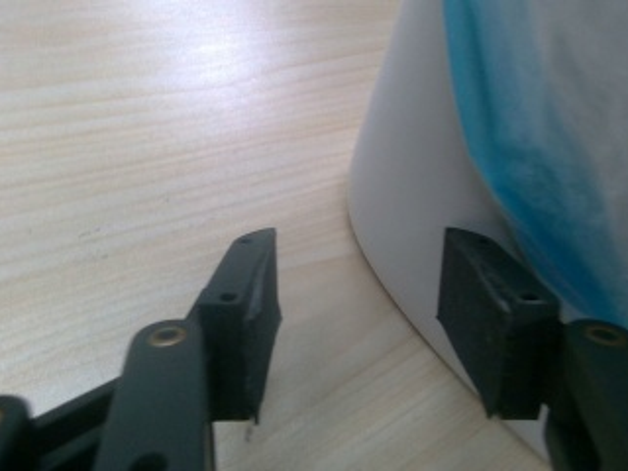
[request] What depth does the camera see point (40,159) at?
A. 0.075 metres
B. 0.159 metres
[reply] B.
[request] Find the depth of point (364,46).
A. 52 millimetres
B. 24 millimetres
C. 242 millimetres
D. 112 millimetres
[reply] C.
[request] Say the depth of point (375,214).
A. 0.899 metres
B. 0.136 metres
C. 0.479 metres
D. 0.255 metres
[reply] B.
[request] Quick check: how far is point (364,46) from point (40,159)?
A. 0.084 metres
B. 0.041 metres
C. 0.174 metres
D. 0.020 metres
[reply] C.
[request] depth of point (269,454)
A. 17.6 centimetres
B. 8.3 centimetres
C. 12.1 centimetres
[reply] C.
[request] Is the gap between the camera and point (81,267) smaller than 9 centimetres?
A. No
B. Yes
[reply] A.
